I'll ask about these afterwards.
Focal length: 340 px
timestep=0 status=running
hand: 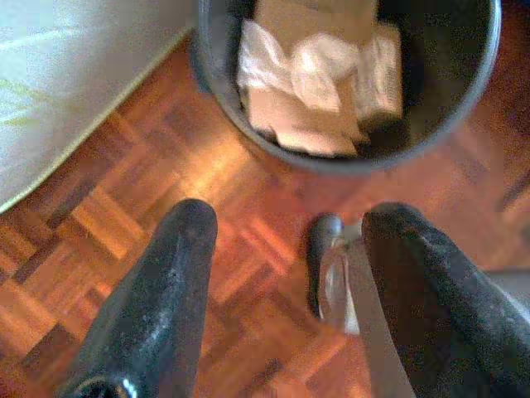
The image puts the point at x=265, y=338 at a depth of 65 cm.
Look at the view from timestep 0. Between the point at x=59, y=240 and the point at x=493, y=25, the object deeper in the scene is the point at x=59, y=240.
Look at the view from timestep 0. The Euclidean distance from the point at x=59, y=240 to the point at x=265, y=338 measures 44 cm.
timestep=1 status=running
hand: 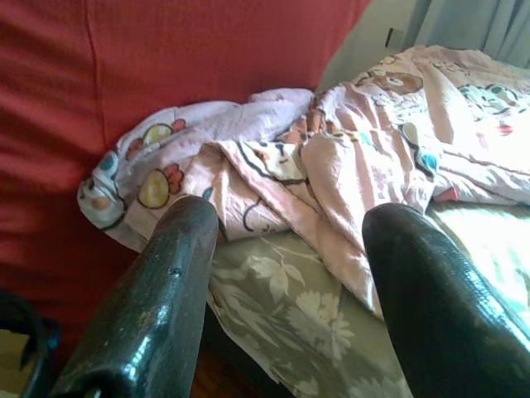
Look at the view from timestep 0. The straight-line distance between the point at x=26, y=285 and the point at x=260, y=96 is 60 cm.
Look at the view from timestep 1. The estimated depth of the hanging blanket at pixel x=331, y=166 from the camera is 52 cm.
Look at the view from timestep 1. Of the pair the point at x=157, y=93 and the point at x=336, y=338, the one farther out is the point at x=157, y=93.
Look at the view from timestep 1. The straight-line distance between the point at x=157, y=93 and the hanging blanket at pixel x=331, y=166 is 33 cm.
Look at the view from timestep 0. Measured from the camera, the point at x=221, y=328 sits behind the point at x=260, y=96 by 25 cm.
